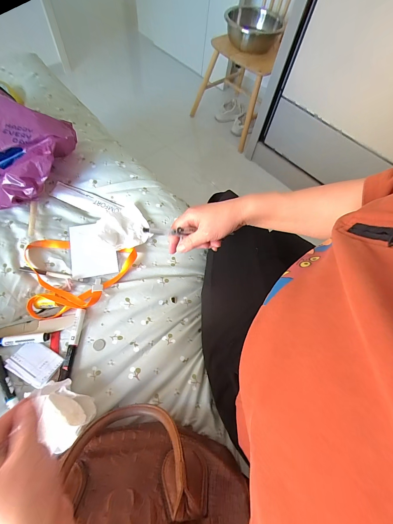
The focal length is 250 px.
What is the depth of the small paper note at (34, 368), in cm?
41.3
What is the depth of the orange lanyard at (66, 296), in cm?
49.2
